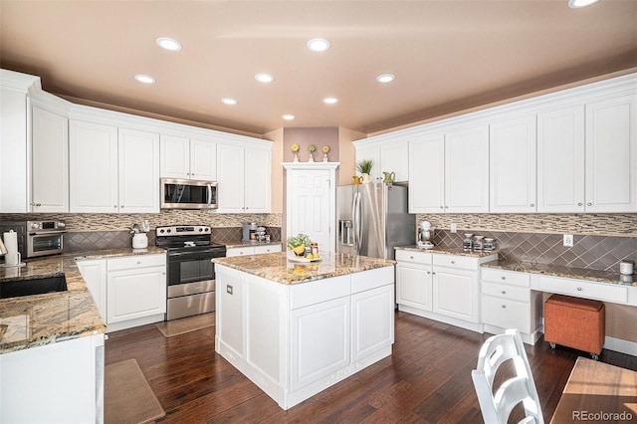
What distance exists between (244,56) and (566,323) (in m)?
3.89

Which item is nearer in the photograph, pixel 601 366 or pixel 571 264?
pixel 601 366

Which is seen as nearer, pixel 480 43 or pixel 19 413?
pixel 19 413

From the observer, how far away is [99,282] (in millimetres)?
3498

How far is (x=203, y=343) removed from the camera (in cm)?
335

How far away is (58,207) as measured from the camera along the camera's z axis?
342 centimetres

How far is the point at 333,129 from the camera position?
507 cm

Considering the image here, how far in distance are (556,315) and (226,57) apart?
12.9 feet

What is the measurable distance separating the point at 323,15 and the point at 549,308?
335 cm

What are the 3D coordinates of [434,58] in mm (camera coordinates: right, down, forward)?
(1018, -1349, 2799)

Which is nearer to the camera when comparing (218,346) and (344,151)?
(218,346)

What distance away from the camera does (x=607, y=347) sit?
3.20m

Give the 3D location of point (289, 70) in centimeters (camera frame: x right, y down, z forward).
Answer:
(-28, -135, 304)

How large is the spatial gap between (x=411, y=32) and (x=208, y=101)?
256 centimetres

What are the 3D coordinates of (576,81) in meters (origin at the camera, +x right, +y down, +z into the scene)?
(2.71, -1.38, 3.35)

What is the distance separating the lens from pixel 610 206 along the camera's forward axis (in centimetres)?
295

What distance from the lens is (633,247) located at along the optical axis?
3070mm

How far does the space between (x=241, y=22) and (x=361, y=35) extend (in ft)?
2.93

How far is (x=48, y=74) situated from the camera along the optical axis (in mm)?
3141

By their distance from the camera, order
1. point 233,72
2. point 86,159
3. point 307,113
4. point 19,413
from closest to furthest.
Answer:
point 19,413, point 233,72, point 86,159, point 307,113

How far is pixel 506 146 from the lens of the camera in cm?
362

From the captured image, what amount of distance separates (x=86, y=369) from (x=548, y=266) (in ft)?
13.5

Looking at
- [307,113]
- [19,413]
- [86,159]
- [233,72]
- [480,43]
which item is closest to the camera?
[19,413]
